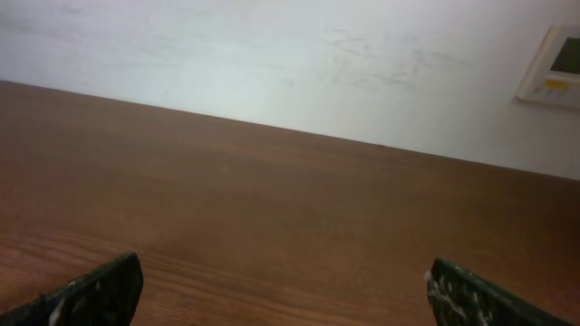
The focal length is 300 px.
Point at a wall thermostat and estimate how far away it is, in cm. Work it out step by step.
Location: (550, 82)
Edge pixels: (548, 32), (548, 102)
Apparent span = 102 - 32 = 70 px
Actual span: about 12.3 cm
Distance = focal length * actual span / apparent span = 300 * 12.3 / 70 = 52.7 cm
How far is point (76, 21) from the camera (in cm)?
59.0
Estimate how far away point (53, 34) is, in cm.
61.1
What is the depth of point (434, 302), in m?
0.09
